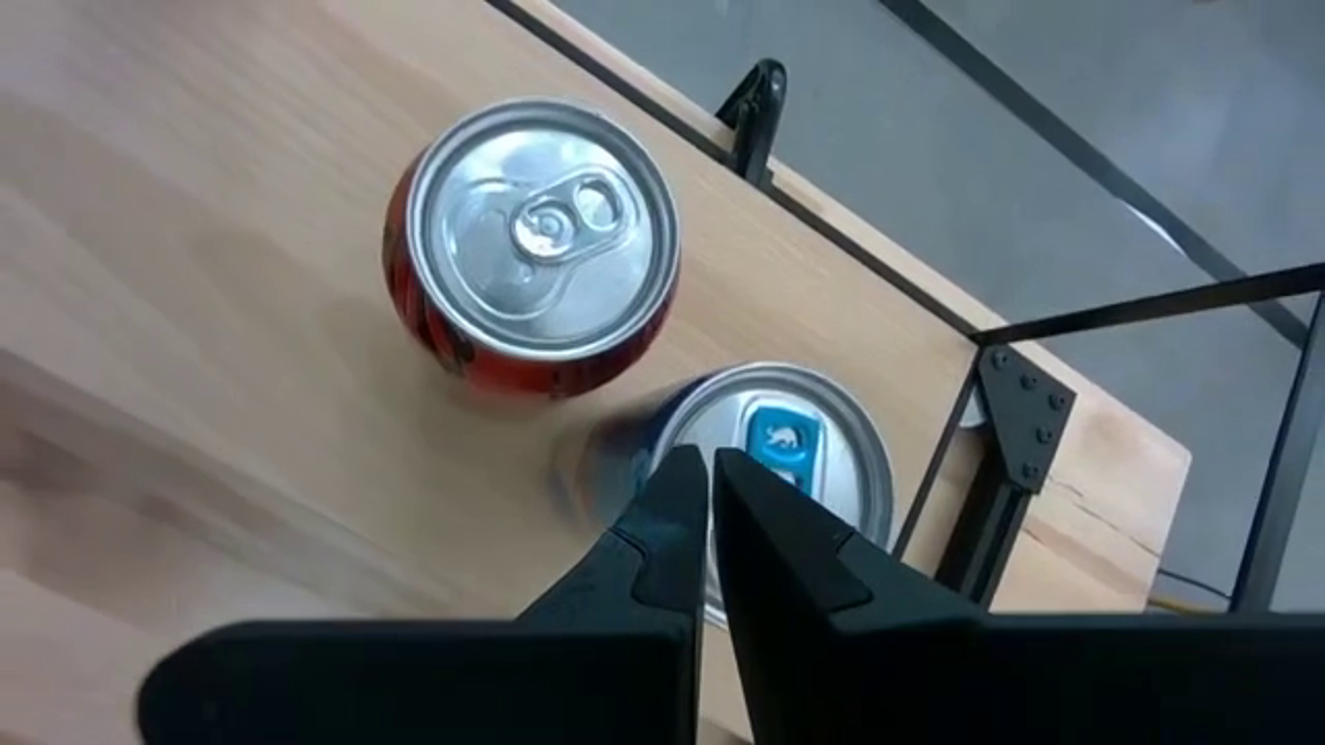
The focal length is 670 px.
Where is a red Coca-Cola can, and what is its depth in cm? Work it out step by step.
Pixel: (531, 247)
Edge pixels: (384, 248), (678, 248)
Apparent size = 678 - 384 = 294 px
Physical size ≈ 6.0 cm
Distance = focal length · physical size / apparent size = 670 · 6.0 / 294 = 13.7 cm
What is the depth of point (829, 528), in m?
0.08
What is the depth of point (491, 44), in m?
0.26
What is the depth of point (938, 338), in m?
0.30
